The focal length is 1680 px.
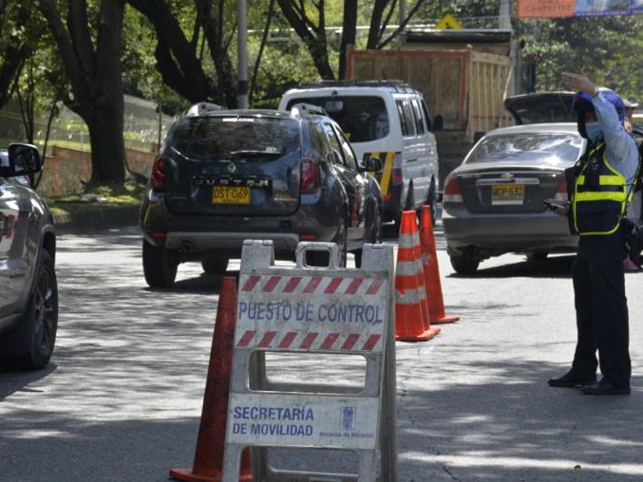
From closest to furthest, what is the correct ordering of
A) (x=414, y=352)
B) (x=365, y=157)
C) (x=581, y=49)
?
(x=414, y=352), (x=365, y=157), (x=581, y=49)

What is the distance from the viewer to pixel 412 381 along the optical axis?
10.1 metres

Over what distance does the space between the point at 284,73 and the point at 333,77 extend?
38.7ft

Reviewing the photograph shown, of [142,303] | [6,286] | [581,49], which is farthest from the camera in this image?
[581,49]

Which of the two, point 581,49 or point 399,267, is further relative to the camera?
point 581,49

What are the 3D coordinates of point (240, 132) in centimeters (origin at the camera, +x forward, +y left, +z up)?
(1550, 74, 100)

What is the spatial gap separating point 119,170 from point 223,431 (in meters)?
25.6

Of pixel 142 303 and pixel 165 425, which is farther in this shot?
pixel 142 303

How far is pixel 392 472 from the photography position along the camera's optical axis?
6.75 metres

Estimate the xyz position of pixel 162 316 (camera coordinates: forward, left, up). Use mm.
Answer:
(13592, 1281, -610)

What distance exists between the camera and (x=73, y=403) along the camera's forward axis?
9.16 meters

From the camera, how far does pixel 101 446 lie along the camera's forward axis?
7899 mm

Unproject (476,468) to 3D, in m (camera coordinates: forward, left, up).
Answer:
(7.47, -0.69, -1.01)

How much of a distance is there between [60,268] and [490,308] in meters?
5.75

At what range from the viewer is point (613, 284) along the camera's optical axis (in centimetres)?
961

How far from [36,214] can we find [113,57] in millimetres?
20506

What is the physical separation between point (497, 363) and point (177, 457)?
3.72 m

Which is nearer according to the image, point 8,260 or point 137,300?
point 8,260

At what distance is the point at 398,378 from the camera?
10210 mm

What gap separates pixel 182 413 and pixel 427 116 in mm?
15972

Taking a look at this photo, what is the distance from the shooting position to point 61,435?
8.20 m

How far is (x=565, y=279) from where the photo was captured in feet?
56.2

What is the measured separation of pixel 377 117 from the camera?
22673mm
